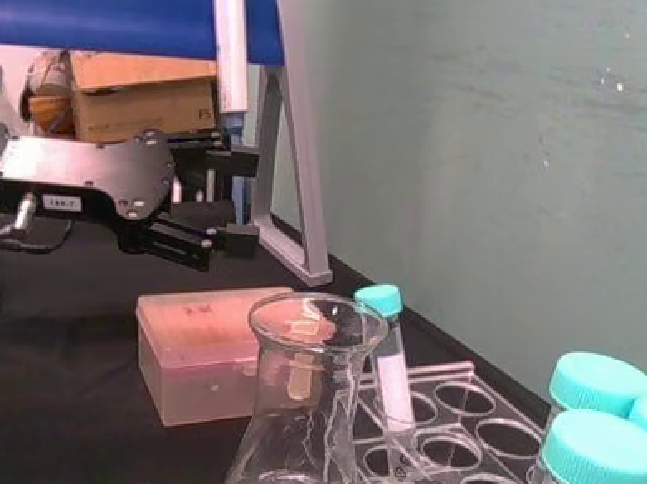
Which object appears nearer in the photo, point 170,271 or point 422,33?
point 170,271

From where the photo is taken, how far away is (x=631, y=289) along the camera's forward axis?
32.87 inches

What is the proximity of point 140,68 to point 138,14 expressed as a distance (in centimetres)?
126.9

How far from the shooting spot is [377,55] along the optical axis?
1.267 m

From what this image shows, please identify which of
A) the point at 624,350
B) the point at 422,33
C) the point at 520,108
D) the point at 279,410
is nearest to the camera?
the point at 279,410

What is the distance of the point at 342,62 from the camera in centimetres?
138.2

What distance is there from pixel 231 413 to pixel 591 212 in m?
0.635

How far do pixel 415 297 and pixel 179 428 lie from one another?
34.29 inches

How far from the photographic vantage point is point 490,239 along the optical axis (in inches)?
41.06

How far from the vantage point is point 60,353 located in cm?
45.1

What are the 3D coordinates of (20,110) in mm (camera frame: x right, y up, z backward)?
(-1121, 491, -2343)

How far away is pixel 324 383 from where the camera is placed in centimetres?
20.3

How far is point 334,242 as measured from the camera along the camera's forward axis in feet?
4.810

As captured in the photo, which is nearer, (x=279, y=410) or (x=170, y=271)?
(x=279, y=410)

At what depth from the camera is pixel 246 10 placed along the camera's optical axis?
1.905ft

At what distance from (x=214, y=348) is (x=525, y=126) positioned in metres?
0.710

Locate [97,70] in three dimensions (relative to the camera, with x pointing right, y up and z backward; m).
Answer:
(-0.598, 0.454, -1.697)

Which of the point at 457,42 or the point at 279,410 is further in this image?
the point at 457,42

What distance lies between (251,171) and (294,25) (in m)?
0.251

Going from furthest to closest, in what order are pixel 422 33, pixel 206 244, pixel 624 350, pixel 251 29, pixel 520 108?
pixel 422 33
pixel 520 108
pixel 624 350
pixel 251 29
pixel 206 244

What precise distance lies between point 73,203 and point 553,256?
745 mm

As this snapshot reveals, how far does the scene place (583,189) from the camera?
2.918 ft

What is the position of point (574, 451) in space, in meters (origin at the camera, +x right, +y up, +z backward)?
(0.078, -0.066, -0.209)
